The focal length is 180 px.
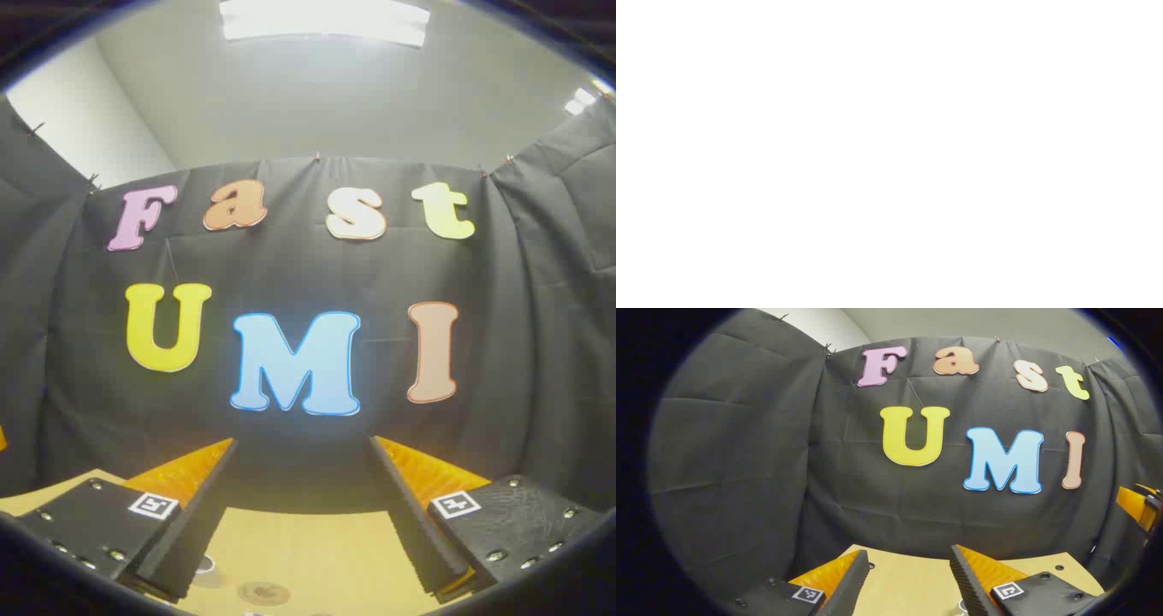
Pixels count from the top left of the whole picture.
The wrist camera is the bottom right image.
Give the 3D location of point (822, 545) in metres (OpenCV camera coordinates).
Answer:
(-0.489, 0.664, 1.057)

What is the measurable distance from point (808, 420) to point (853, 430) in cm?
35.9

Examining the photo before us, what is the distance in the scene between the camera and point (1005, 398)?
0.751 meters

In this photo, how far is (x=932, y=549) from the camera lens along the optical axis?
85.0cm

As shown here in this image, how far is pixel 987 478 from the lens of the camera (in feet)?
2.551

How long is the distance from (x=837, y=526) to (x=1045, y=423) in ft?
4.740

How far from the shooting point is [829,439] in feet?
3.448

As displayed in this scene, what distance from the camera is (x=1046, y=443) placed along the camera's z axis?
2.149 feet

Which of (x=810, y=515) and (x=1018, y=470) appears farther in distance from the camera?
(x=810, y=515)

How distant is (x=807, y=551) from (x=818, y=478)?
652mm

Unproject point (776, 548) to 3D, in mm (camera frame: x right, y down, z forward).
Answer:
(-727, 599, 802)

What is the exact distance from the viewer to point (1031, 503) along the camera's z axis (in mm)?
675

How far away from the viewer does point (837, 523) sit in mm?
1024

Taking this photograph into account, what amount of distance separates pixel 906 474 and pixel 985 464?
421 mm

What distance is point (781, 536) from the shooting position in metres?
0.856

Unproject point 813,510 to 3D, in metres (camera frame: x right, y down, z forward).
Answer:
(-0.526, 0.371, 1.078)

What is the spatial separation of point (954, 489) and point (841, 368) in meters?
1.184

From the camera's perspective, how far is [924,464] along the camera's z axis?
0.896 meters

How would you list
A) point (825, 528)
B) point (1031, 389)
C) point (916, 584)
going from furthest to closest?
point (825, 528) > point (1031, 389) > point (916, 584)

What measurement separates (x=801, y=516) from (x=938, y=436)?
3.547 ft

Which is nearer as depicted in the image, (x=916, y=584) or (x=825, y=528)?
(x=916, y=584)

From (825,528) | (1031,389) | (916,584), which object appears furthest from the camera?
(825,528)

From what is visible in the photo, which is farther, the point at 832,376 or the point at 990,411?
the point at 832,376
